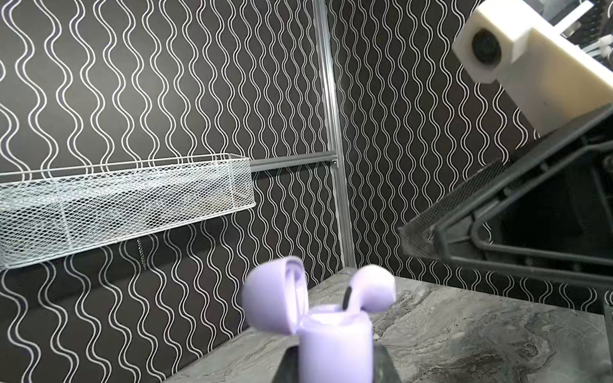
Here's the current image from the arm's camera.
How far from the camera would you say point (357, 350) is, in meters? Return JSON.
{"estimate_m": 0.070}

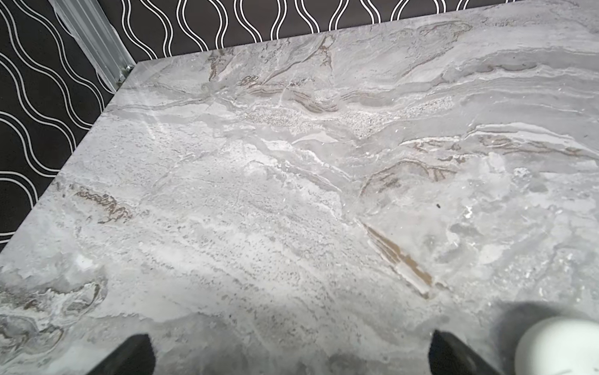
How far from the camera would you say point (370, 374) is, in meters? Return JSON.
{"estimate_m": 0.136}

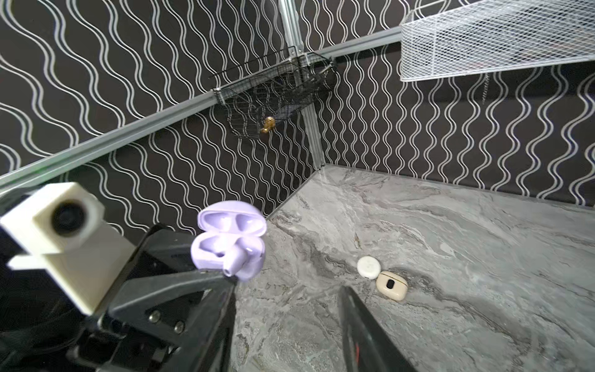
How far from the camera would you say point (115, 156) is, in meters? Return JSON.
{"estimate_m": 0.438}

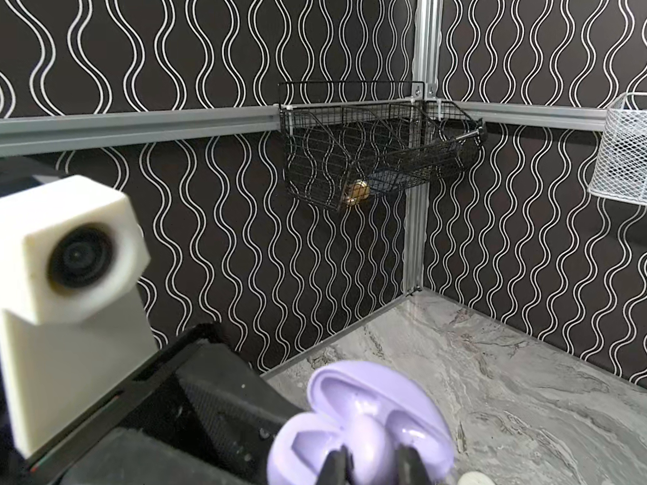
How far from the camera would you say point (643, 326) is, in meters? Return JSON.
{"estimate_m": 0.561}

